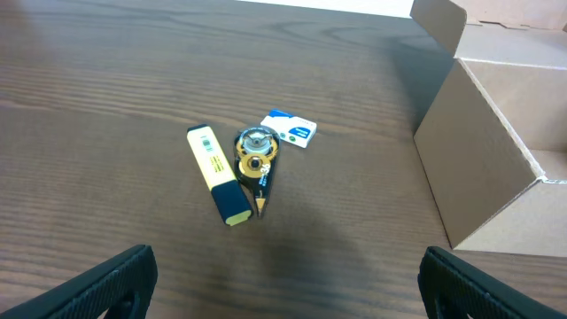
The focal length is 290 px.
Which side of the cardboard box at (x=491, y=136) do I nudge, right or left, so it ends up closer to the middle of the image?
right

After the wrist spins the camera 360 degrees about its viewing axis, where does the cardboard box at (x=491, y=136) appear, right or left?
right

